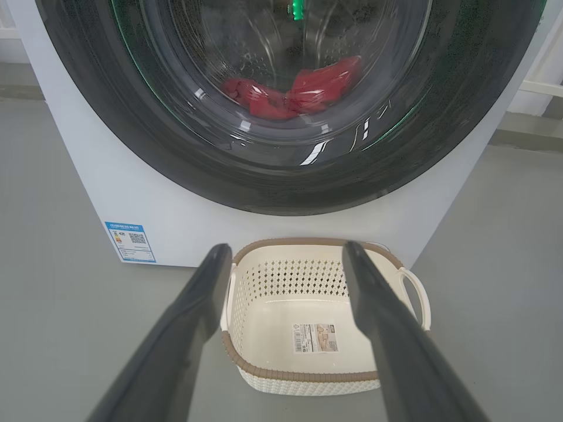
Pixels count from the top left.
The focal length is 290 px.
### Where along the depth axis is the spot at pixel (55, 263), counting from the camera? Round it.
63 cm

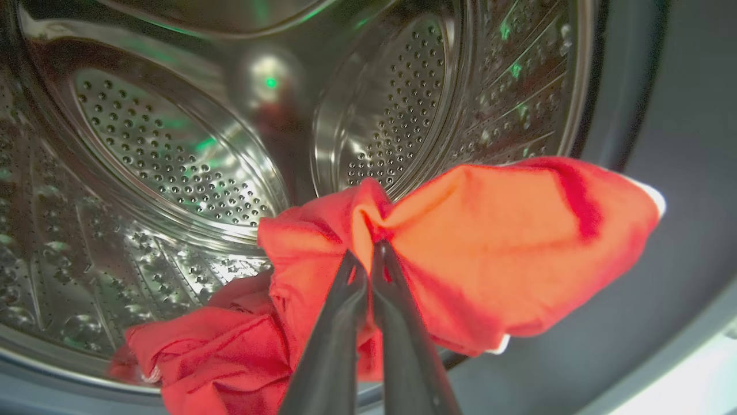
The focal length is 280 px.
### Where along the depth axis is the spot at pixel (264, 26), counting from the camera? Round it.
28 cm

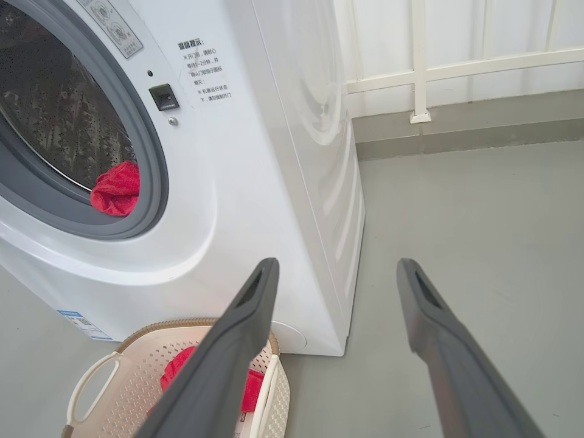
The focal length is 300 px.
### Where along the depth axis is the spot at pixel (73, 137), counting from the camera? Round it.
67 cm

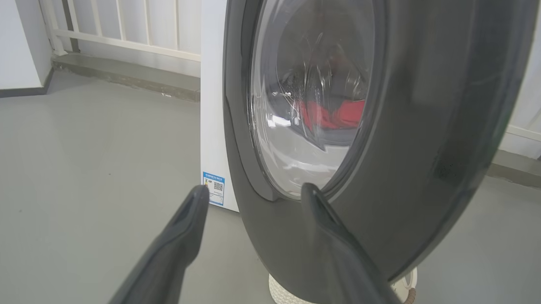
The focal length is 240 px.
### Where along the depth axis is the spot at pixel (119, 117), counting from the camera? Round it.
120 cm

